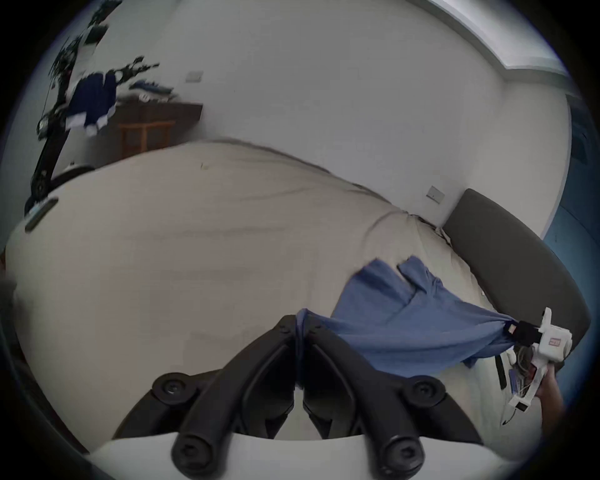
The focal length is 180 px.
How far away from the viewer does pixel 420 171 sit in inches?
43.04

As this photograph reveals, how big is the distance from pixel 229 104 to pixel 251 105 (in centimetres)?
18.8

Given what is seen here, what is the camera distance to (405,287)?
40.0 cm

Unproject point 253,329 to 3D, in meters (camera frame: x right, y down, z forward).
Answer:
(-0.062, 0.116, 0.209)

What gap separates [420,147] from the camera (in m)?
0.994

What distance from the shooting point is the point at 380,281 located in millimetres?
376

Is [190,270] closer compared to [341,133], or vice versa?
[190,270]

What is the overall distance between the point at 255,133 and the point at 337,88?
2.197 feet

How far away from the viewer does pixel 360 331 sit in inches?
9.93

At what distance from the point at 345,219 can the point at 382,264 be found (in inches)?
8.83

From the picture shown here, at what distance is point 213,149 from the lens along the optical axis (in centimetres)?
78.6

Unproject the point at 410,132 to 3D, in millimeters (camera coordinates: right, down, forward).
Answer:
(787, -772, 960)

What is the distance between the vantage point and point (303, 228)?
0.453 m

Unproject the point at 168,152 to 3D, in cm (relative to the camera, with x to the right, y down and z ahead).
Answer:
(-59.6, -39.8, 59.2)

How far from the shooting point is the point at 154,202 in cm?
32.1

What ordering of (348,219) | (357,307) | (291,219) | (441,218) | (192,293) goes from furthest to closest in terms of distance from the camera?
(441,218) > (348,219) > (291,219) > (357,307) > (192,293)

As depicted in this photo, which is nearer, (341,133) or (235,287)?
(235,287)

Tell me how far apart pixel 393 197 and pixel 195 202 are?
1343 millimetres

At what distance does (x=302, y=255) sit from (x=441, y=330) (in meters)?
0.387

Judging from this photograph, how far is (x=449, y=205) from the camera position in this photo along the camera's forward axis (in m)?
1.173

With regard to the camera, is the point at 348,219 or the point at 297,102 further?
the point at 297,102

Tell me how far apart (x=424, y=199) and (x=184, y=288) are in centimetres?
159.2

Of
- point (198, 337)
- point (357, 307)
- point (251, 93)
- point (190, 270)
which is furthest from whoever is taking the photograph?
point (251, 93)
